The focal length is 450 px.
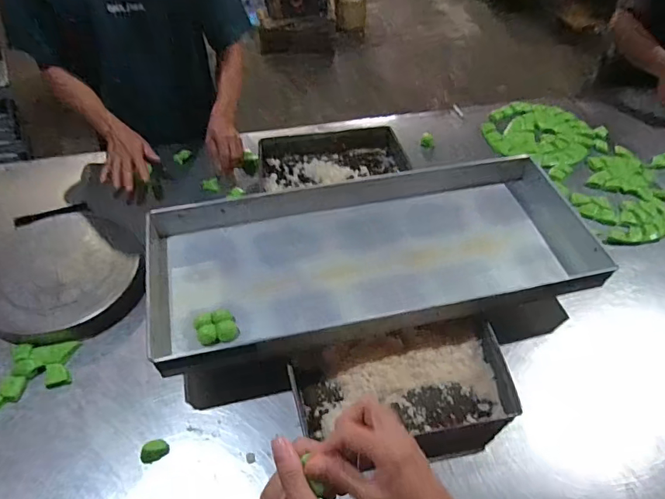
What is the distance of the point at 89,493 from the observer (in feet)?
2.163

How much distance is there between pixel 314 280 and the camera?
34.44 inches

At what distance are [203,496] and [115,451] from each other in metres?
0.163

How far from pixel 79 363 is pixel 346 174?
712 mm

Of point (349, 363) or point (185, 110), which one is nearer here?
point (349, 363)

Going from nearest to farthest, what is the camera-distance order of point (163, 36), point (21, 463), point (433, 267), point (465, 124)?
point (21, 463)
point (433, 267)
point (163, 36)
point (465, 124)

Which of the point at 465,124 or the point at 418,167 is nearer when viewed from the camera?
the point at 418,167

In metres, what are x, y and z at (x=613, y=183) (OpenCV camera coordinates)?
(0.696, -0.157, 1.121)

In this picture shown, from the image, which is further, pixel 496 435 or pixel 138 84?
pixel 138 84

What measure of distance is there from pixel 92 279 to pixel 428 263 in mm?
670

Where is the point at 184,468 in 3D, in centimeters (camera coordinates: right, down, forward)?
(-23.6, 35.1, 69.1)

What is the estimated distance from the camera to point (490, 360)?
778mm

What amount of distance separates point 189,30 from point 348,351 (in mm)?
856

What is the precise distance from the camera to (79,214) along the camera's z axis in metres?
0.989

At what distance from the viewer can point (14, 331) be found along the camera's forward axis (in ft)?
2.735

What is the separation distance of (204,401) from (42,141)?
1.993 meters

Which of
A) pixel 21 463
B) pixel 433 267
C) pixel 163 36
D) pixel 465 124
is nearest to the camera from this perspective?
pixel 21 463

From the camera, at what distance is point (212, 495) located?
66.7cm

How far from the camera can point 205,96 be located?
1.177 metres

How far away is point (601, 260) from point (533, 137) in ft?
1.697

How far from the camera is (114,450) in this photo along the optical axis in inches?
27.71

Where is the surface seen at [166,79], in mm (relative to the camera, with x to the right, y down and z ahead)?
(-389, -390, 1118)

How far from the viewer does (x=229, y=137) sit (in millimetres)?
1083
